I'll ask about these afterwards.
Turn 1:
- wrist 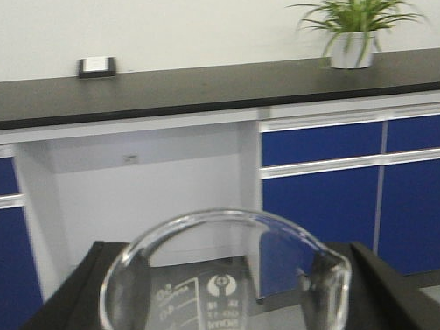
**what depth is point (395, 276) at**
About 9 centimeters

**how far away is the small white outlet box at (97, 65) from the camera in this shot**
About 175 centimeters

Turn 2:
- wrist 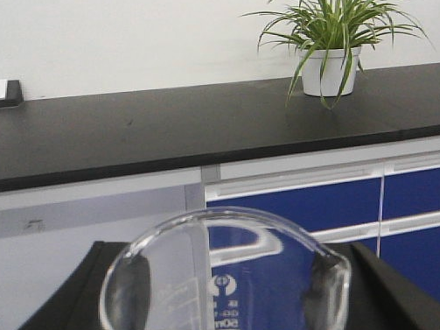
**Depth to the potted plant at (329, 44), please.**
About 111 centimeters

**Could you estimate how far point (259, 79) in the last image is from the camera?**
About 152 centimeters

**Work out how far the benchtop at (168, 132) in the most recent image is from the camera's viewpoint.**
About 95 centimeters

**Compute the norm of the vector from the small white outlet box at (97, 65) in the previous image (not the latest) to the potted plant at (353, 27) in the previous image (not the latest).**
About 99 centimeters

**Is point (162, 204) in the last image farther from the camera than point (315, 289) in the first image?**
Yes

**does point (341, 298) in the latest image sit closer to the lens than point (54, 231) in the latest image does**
Yes

